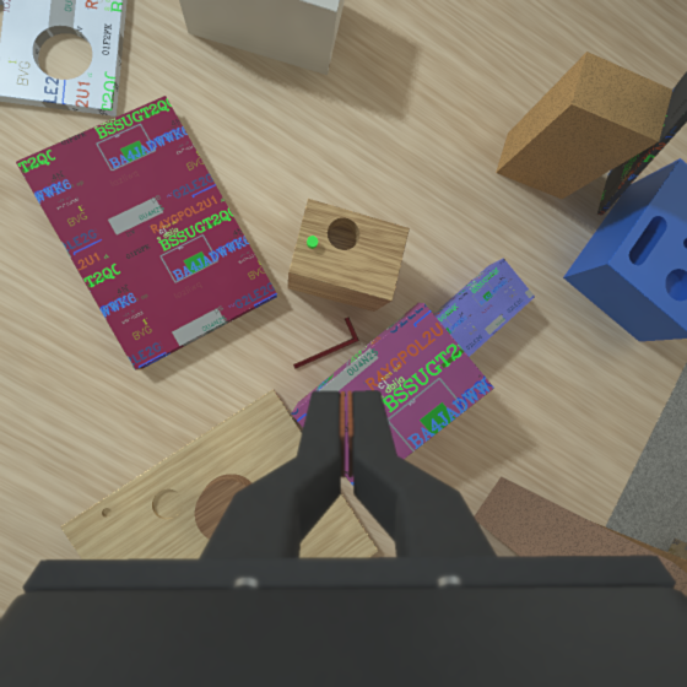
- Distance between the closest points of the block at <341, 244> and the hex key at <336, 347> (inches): 0.4
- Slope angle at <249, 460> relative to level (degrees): 0
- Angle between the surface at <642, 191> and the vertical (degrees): 0
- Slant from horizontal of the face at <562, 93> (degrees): 90
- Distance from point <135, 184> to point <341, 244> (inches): 7.1
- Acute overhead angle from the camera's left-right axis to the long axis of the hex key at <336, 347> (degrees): 24
